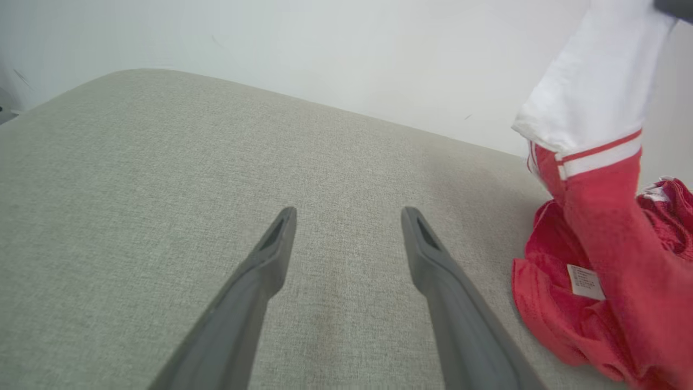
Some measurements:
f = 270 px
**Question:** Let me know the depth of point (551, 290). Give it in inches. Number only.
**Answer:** 7.9

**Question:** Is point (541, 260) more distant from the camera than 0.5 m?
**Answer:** no

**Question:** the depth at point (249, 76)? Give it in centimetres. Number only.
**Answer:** 53.8

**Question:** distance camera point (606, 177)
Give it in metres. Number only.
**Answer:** 0.152

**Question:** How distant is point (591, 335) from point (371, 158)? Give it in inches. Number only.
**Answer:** 9.1

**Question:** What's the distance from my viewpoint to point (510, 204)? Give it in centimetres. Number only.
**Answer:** 30.0

